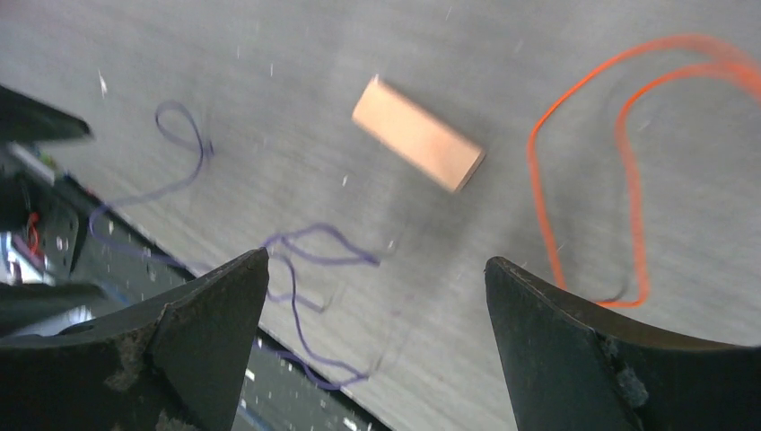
Looking through the camera, the wooden block near (392,118) is about 0.213 meters away.
The sideways correction needed to align the end effector with the wooden block near (392,118) is 0.008 meters to the right.
